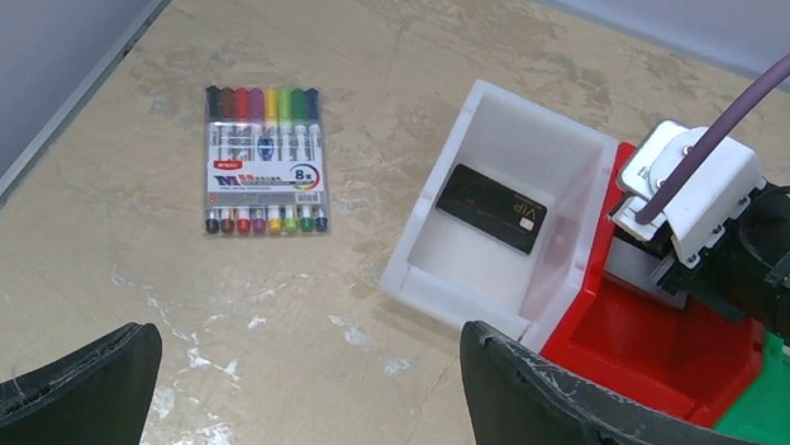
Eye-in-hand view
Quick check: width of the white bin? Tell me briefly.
I'd say 12.2 cm.
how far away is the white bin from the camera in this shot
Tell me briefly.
43.3 cm from the camera.
